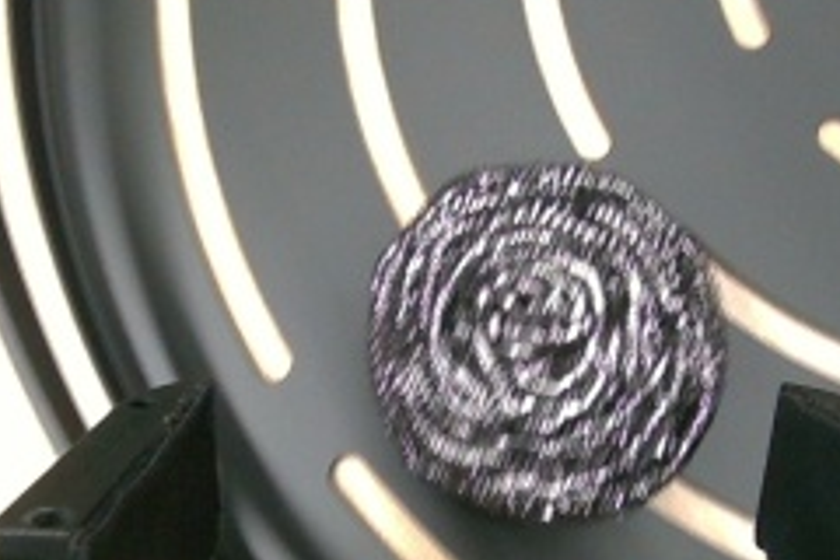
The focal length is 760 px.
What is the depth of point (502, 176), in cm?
12.3
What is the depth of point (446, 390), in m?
0.120
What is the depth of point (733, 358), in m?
0.155
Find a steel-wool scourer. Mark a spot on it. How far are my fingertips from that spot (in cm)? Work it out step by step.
Where the fingertips would meet: pixel (475, 411), depth: about 11.2 cm
Steel-wool scourer: pixel (551, 344), depth: about 11.8 cm
Ahead = object depth - fingertip depth = 11.8 - 11.2 = 0.6 cm
Right of the fingertips: about 1.2 cm
Down from the fingertips: about -1.0 cm
Straight-line distance = sqrt(ahead^2 + right^2 + down^2) = sqrt(0.6^2 + 1.2^2 + (-1.0)^2) = 1.7 cm
